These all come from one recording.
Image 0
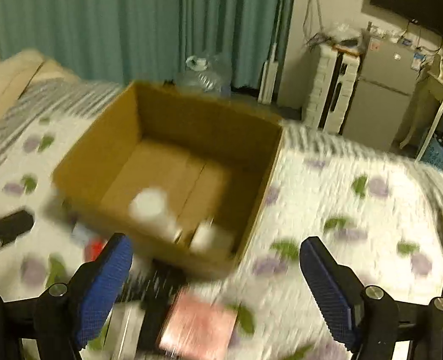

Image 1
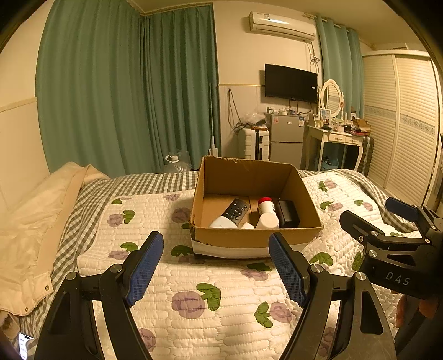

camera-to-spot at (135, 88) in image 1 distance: 148.8 cm.
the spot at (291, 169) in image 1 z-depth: 36.6 cm.
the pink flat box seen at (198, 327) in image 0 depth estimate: 22.6 cm.
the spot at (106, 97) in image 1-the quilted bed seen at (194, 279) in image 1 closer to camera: The quilted bed seen at (194, 279) in image 1.
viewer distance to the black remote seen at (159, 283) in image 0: 27.0 cm.
